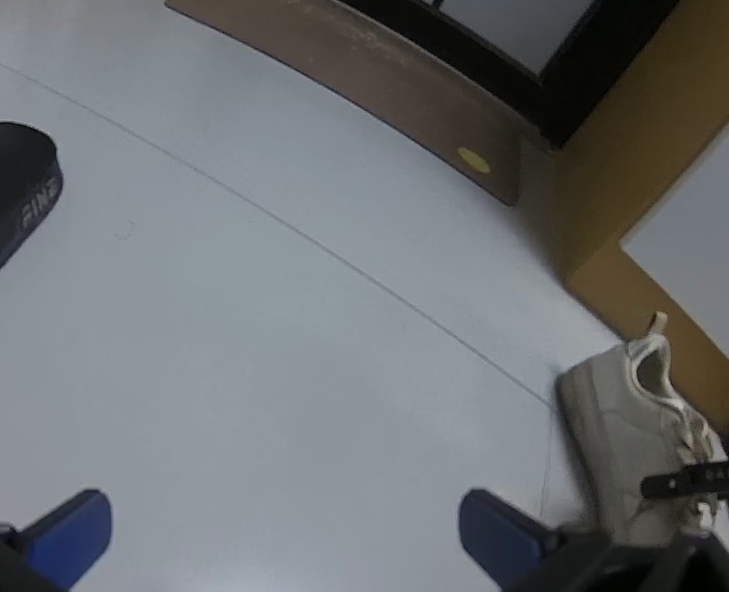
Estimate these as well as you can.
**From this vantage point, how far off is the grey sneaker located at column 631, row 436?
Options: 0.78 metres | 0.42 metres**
0.42 metres

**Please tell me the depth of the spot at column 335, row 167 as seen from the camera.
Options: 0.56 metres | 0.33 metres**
0.56 metres

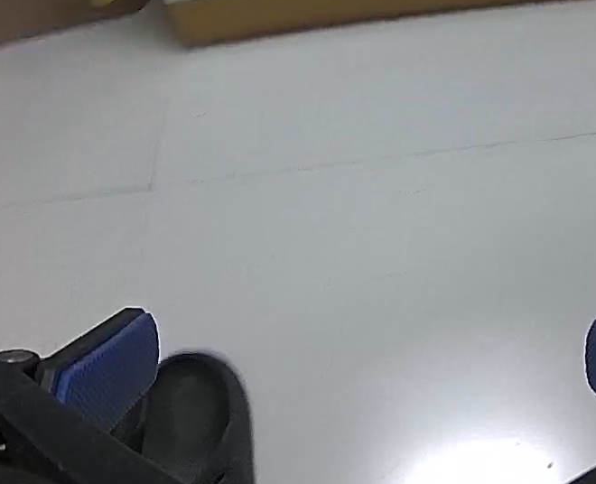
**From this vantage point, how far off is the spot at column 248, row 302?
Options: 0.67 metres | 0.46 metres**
0.67 metres

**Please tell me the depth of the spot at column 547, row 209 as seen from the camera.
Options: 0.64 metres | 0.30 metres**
0.64 metres

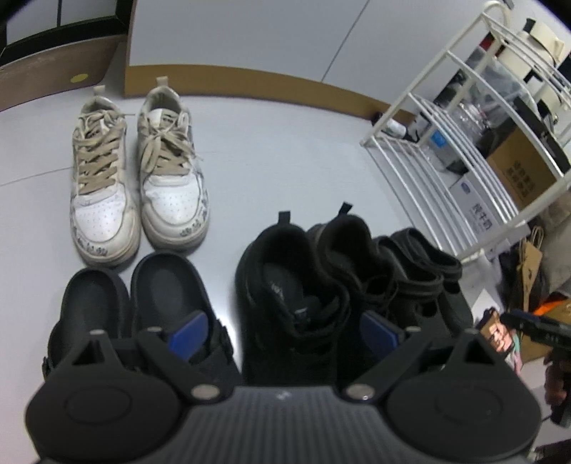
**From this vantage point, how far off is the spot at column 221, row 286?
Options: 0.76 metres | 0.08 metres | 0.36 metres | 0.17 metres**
0.36 metres

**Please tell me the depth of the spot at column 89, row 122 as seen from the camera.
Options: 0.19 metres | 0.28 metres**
0.28 metres

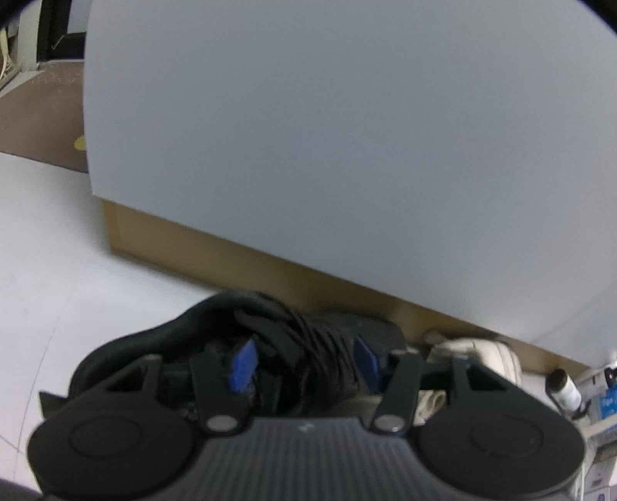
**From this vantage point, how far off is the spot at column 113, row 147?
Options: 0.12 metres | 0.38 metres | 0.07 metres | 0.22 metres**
0.12 metres

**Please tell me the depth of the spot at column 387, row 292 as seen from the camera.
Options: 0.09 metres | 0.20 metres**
0.20 metres

